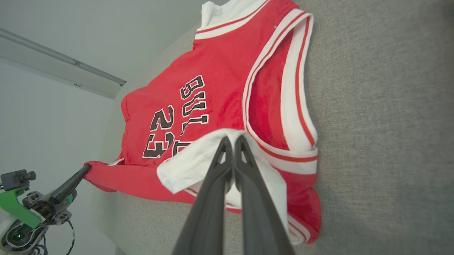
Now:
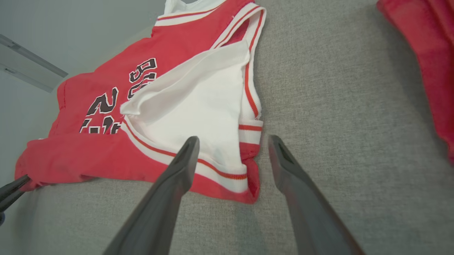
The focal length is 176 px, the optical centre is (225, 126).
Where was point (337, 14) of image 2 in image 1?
[403, 14]
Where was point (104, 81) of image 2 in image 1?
[159, 98]
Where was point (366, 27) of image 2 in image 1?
[441, 32]
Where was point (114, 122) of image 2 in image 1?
[175, 139]
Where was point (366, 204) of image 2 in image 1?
[432, 241]
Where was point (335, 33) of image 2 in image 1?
[400, 40]
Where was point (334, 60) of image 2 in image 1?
[400, 77]
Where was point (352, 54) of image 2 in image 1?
[424, 69]
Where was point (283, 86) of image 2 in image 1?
[339, 108]
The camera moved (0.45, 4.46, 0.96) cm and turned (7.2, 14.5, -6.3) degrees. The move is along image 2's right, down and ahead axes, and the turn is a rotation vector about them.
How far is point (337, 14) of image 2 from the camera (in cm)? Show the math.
In image 1: (403, 14)
Lens distortion: too large to triangulate
Depth ≈ 14.5 cm
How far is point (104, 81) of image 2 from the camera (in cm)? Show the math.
In image 1: (159, 98)
Lens distortion: small
Without the rotation = (159, 98) rotated by (-7.2, -14.5, 6.3) degrees = (106, 108)
Parallax in y = 108 - 81 = 27 px
Pixels from centre = 108 - 126 = -18 px
Depth = (focal length · move down - pixels from centre · move ahead) / parallax = (176 · 4.46 - (-18) · 0.96) / 27 = (784.96 - (-17.28)) / 27 = 802.24 / 27 = 29.7 cm
